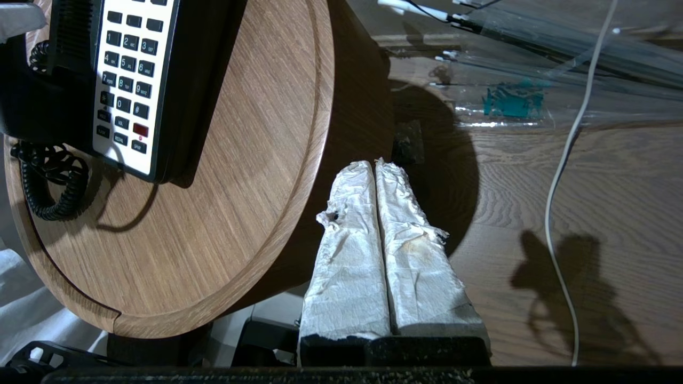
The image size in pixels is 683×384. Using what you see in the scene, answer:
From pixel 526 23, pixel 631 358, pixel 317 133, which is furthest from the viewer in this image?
pixel 631 358

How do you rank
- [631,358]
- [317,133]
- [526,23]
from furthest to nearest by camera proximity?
1. [631,358]
2. [526,23]
3. [317,133]

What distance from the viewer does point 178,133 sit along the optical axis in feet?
0.83

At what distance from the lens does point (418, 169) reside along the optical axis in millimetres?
820

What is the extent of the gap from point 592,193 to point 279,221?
0.69m

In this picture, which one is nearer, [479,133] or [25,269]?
[25,269]

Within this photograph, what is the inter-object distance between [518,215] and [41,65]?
2.546 feet

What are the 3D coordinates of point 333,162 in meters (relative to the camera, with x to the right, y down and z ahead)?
(-0.007, -0.022, 0.233)

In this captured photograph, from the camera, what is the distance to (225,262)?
0.25 m

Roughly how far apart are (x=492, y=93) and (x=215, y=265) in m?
0.60

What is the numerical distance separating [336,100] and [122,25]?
167 mm

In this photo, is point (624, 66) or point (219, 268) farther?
point (624, 66)

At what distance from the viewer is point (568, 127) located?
666mm

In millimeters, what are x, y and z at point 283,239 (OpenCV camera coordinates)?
(-40, 29, 229)

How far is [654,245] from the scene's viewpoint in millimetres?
630

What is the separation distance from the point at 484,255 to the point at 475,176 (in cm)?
17.5

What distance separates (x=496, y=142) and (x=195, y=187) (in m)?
0.66

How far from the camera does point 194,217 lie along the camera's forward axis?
10.73 inches

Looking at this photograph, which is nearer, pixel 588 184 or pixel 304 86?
pixel 304 86

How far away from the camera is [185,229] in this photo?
276 millimetres

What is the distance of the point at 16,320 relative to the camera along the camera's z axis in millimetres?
570

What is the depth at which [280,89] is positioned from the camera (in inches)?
9.46

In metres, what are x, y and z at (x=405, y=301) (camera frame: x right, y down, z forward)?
(0.014, 0.023, 0.075)
